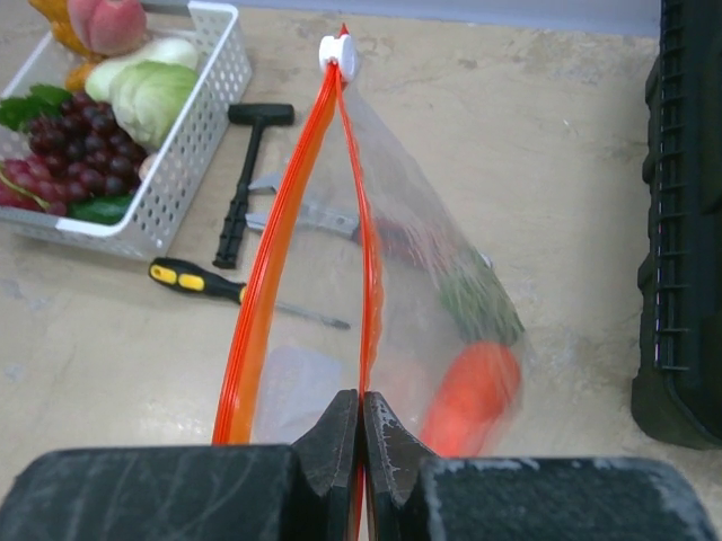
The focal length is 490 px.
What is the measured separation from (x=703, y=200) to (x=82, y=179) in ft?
1.714

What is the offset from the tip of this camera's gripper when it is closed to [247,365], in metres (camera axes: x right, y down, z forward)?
(-0.022, -0.019, -0.049)

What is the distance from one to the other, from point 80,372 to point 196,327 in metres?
0.115

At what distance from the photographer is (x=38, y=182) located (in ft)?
1.526

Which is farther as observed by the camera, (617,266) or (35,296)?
(35,296)

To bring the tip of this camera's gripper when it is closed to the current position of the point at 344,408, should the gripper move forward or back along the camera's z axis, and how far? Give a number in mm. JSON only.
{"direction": "back", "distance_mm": 28}

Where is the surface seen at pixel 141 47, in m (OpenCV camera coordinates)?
(-0.246, -0.250, 0.552)

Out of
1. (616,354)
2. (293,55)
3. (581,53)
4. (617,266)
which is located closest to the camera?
(616,354)

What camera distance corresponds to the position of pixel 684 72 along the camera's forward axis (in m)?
0.381

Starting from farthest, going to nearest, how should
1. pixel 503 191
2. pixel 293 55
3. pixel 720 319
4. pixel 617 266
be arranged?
pixel 293 55 → pixel 503 191 → pixel 617 266 → pixel 720 319

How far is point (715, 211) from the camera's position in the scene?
31.0 cm

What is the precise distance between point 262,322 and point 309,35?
2.004 feet

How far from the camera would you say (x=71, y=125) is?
50.2cm

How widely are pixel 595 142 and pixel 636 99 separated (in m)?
0.078

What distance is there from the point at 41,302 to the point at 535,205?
0.505 meters

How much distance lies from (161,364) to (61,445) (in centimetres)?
10.7

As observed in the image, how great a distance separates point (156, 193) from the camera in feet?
1.494

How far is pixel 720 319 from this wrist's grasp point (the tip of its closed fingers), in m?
0.240

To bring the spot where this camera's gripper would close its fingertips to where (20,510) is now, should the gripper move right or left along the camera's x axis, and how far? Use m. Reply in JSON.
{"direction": "left", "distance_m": 0.022}

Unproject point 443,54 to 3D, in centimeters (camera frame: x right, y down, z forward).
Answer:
(9.9, -25.8, 58.4)

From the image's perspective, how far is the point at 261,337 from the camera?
99mm

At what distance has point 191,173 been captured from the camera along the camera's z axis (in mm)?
507

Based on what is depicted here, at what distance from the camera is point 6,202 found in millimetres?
446

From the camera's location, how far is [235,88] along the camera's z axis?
0.563 metres

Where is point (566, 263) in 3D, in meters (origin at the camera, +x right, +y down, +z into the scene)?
(0.191, -0.007, 0.450)

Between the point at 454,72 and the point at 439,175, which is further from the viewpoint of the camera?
the point at 454,72

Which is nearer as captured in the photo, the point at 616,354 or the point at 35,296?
the point at 616,354
